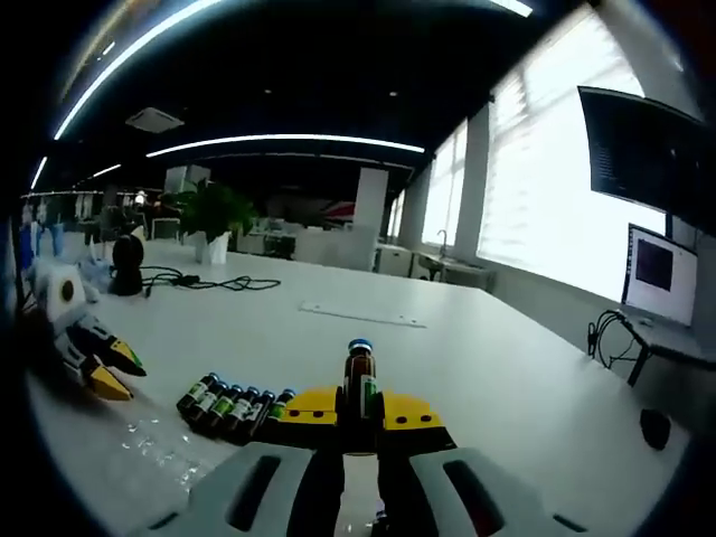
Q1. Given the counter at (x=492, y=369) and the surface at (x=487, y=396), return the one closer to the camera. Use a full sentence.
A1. Comparing how far the counter at (x=492, y=369) and the surface at (x=487, y=396) are from the camera, the nearer is the surface at (x=487, y=396).

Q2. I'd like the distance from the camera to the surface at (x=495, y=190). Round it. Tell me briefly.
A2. The surface at (x=495, y=190) sits 181 centimetres from the camera.

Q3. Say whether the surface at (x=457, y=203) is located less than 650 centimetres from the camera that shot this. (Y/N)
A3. Y.

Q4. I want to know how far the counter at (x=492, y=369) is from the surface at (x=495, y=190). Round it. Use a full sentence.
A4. The distance from the counter at (x=492, y=369) to the surface at (x=495, y=190) is 196 centimetres.

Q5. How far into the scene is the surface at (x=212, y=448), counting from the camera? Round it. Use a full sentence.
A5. From the viewpoint of this photo, the surface at (x=212, y=448) is 13 centimetres away.

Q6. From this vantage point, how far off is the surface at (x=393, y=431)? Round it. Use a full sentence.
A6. Measured from the camera, the surface at (x=393, y=431) is 8 centimetres away.

